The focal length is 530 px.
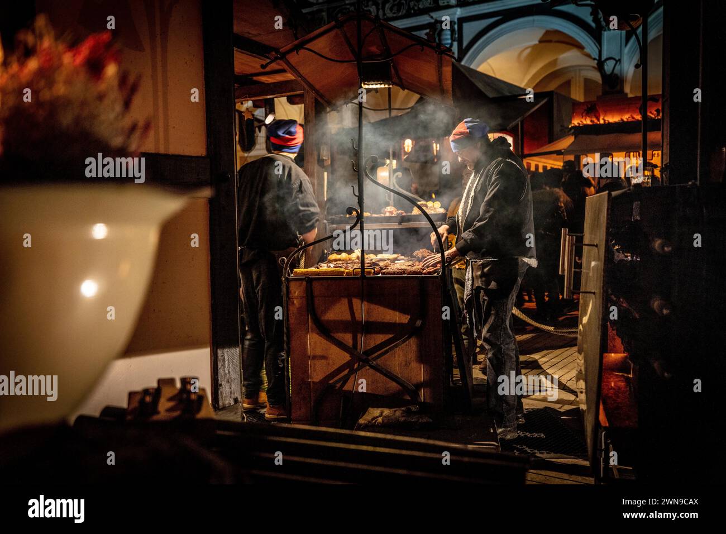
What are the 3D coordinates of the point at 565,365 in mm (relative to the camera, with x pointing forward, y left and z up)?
(7332, -2807, -1367)

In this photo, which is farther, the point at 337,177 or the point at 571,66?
the point at 571,66

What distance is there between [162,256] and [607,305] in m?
3.39

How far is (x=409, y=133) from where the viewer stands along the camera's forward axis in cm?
1213

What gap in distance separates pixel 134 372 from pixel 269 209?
2.21 m

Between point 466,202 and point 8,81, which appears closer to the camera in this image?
point 8,81

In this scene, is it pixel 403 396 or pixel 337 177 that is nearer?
pixel 403 396

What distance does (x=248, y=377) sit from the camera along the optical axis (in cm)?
580

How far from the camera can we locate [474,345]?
18.4 feet

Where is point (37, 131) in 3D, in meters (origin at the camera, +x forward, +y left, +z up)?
(3.47, 2.14, 0.89)

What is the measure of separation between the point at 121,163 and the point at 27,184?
2.16 feet

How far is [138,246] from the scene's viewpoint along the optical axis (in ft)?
13.4

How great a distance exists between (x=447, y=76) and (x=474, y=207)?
2.39 metres

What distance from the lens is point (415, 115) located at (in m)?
12.2

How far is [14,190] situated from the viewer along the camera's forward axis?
3365 millimetres

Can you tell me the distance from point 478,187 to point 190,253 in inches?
108

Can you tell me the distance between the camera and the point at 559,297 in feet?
35.2

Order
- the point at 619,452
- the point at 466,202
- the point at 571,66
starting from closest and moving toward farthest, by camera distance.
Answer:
the point at 619,452, the point at 466,202, the point at 571,66

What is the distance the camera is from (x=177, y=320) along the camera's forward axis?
14.4 ft

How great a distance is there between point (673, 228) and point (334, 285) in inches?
104

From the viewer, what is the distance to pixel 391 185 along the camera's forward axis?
10.6 m

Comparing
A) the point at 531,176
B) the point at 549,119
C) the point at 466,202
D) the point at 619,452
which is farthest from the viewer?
the point at 549,119

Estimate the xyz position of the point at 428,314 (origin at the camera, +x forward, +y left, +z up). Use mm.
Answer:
(4465, -554, -398)
